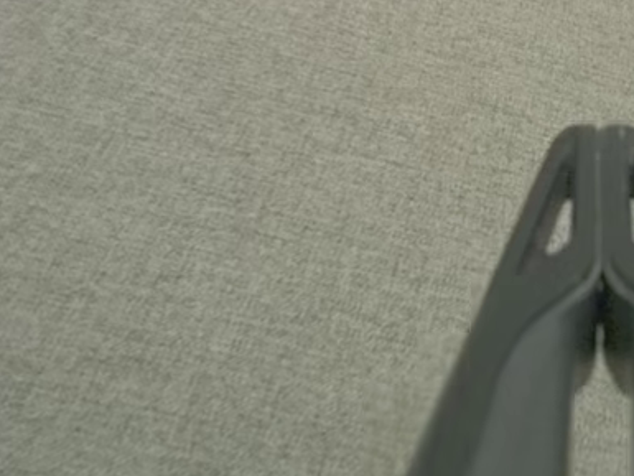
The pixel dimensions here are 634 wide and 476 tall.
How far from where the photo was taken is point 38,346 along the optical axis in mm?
187

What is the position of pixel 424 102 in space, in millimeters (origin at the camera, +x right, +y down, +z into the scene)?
(28, -37, 225)

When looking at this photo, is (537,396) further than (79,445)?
No

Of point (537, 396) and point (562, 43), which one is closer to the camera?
point (537, 396)

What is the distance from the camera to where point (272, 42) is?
23.7 centimetres

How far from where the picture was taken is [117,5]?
0.244 meters

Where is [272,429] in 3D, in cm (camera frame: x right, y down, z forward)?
(-0.7, 3.7, 17.8)

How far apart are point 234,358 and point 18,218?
0.058m

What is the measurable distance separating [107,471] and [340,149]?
0.088 meters

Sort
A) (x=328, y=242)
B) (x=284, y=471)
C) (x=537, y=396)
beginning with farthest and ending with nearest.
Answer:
1. (x=328, y=242)
2. (x=284, y=471)
3. (x=537, y=396)

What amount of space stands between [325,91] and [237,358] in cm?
7.8

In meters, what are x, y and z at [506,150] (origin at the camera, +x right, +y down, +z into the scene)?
(0.050, -0.023, 0.216)

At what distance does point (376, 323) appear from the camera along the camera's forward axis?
0.619ft

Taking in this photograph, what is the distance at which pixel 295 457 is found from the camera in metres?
0.174

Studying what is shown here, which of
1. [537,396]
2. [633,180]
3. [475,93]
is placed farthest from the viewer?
[475,93]

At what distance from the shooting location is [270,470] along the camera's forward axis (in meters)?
0.173

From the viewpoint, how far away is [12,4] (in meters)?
0.242

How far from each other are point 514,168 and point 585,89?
0.041 meters

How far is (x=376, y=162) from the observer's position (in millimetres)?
213

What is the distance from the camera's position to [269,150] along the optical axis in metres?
0.214

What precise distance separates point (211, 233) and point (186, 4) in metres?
0.080

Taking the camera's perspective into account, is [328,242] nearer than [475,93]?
Yes

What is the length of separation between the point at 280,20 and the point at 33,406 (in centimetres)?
11.9
